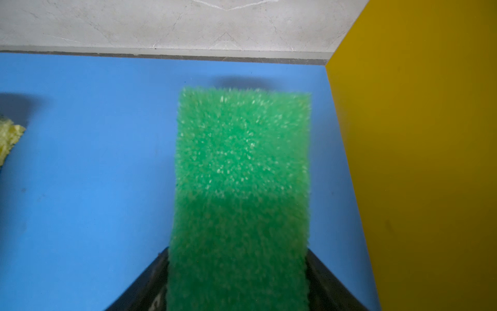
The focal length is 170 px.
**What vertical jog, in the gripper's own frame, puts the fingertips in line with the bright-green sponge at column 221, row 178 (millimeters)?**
Move 42 mm up.

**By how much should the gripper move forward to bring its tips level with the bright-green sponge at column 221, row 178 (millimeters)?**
7 mm more.

